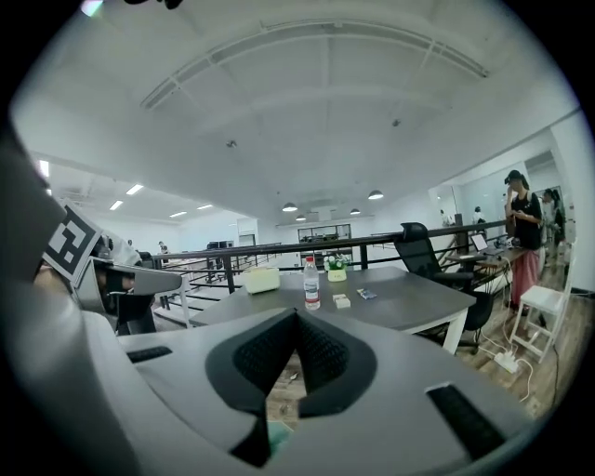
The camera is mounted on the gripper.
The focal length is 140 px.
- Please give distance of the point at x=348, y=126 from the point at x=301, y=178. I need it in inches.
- 81.2 inches
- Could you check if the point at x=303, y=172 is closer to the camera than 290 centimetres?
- no
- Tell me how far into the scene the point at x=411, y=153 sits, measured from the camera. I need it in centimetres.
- 304.3 centimetres
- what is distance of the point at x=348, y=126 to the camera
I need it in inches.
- 96.7 inches
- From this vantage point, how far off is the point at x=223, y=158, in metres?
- 2.680 metres
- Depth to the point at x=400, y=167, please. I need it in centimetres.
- 369.8 centimetres
